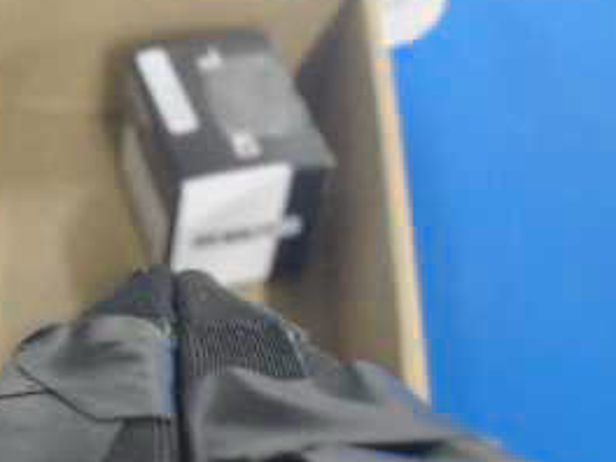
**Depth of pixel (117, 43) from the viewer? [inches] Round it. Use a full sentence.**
In camera coordinates, pixel (117, 43) has a depth of 19 inches.

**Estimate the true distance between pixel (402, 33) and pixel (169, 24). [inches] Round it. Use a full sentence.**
A string stretched from pixel (402, 33) to pixel (169, 24) would measure 3 inches.

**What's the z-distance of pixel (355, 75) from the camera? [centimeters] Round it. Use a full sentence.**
From where the picture was taken, pixel (355, 75) is about 46 centimeters away.

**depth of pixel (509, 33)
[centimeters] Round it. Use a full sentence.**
Relative to the camera, pixel (509, 33) sits at a depth of 56 centimeters.

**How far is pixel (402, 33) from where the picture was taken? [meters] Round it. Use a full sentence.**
The camera sees pixel (402, 33) at a depth of 0.51 meters.

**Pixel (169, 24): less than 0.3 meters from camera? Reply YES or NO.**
NO

